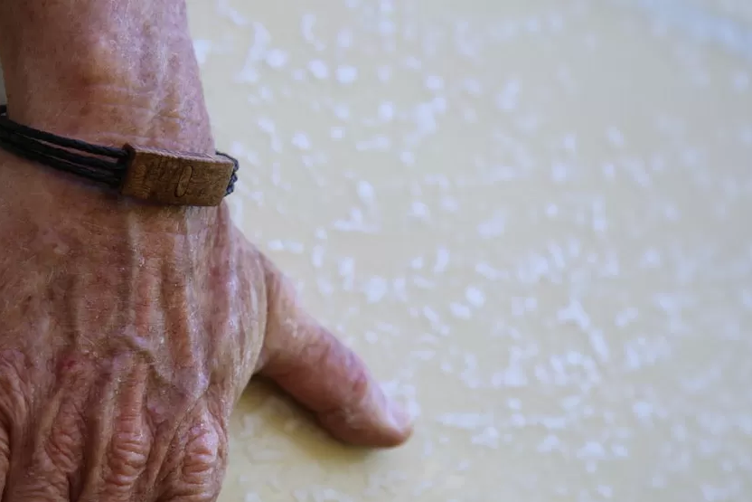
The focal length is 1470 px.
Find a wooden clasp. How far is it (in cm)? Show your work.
Pixel: (175, 177)
Opposite edges: (125, 173), (228, 181)
Apparent size = √((228 - 125)² + (181 - 173)²) = 103 px
True size ≈ 2.8 cm
Distance = focal length · true size / apparent size = 1470 · 2.8 / 103 = 40.0 cm
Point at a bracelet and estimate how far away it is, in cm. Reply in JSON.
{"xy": [123, 165], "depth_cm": 38.6}
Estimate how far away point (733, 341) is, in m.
0.572
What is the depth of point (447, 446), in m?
0.495
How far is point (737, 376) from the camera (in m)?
0.569
